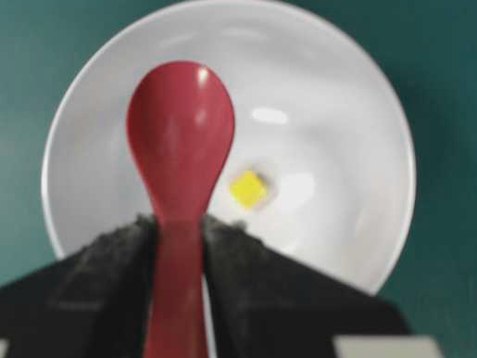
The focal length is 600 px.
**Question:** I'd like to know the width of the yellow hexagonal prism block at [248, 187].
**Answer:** Approximately 1.8 cm.

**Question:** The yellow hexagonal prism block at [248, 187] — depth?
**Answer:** Approximately 29.4 cm.

